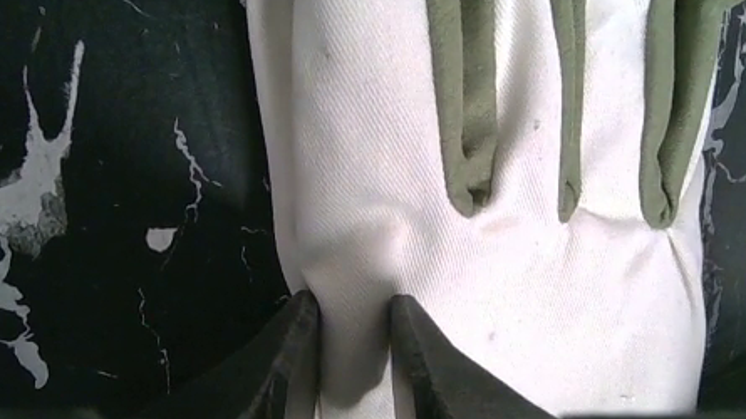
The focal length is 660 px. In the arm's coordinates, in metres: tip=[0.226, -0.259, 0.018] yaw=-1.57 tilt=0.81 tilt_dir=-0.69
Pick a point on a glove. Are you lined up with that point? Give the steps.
Glove: at (486, 0)
Spot straight below the gripper: (352, 307)
Error right in the image ≈ 0.030 m
Error up in the image ≈ 0.067 m
Image right, in the arm's axes = (cos(yaw), sin(yaw)) = (cos(-1.57), sin(-1.57)) = (0.001, -1.000)
Image up, in the arm's axes = (-sin(yaw), cos(yaw)) = (1.000, 0.001)
Move = error right · image right + error up · image up = 0.030 · (0.001, -1.000) + 0.067 · (1.000, 0.001) = (0.067, -0.030) m
Target = tip + move = (0.226, -0.259) + (0.067, -0.030) = (0.293, -0.289) m
Distance to move = √(0.067² + (-0.030)²) = 0.073 m
Lined up (within 0.02 m)? 0.073 ≥ 0.02, so no
